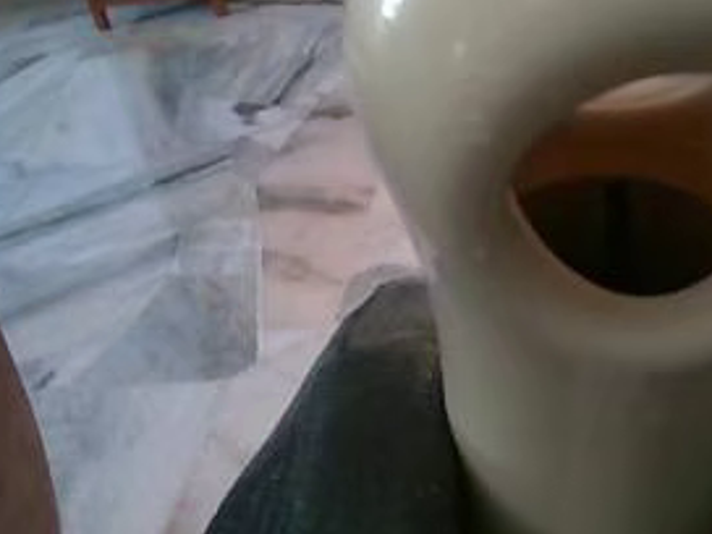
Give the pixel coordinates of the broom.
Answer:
(647,221)

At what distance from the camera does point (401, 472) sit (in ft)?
0.22

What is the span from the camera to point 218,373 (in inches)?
54.26

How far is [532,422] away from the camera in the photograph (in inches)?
2.44

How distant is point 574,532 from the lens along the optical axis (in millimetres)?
67
